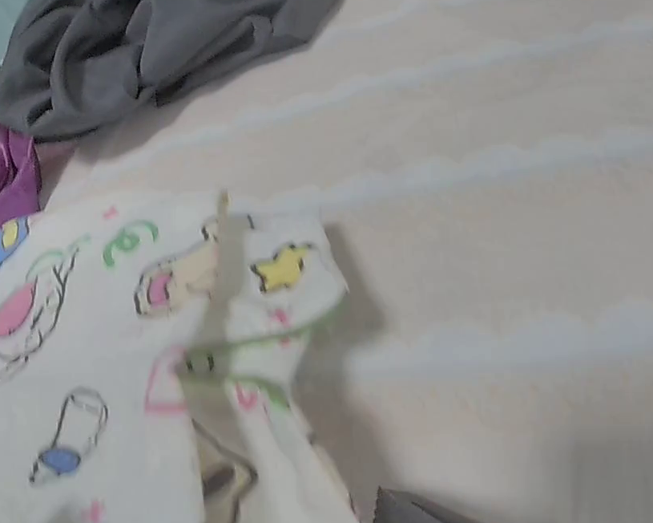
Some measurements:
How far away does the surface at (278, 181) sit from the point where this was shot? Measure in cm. Approximately 19.7 cm.
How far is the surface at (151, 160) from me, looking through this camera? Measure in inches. Approximately 9.8 in.
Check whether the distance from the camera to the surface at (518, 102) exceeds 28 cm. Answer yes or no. No.
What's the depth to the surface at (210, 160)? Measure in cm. Approximately 22.6 cm.
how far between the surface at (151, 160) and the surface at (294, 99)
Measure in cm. Approximately 9.7 cm.
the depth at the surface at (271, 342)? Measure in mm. Approximately 117 mm.
